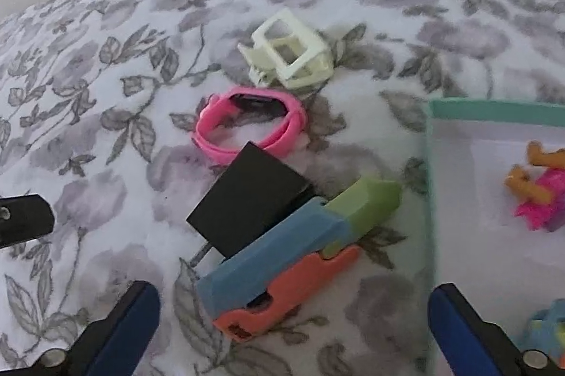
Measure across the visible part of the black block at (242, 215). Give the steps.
Physical span ≈ 4.9 cm
Edge pixels: (216, 248), (285, 164)
Span in pixels = √((285 − 216)² + (248 − 164)²) = 109 px
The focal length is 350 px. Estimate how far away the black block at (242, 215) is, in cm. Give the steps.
Depth = focal length × physical span / span in pixels = 350 × 4.9 / 109 = 15.7 cm
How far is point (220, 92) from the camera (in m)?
0.231
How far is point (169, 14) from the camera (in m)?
0.304
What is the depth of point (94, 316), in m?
0.173
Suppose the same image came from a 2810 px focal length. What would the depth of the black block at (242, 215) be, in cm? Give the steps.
Depth = focal length × physical span / span in pixels = 2810 × 4.9 / 109 = 126.3 cm
